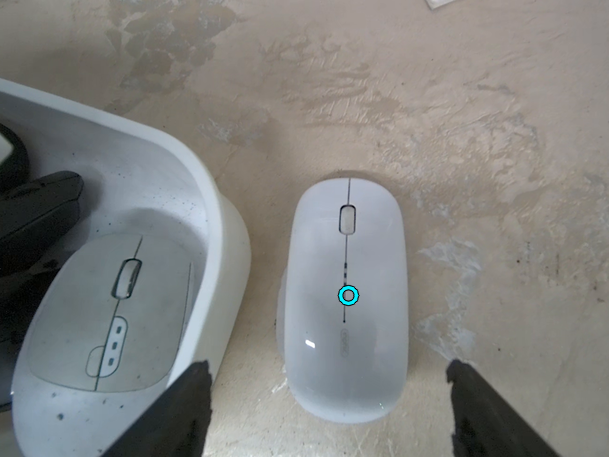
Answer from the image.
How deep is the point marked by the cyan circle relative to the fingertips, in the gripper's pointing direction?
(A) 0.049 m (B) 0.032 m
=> (A)
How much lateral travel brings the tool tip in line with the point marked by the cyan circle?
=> 0.008 m to the right
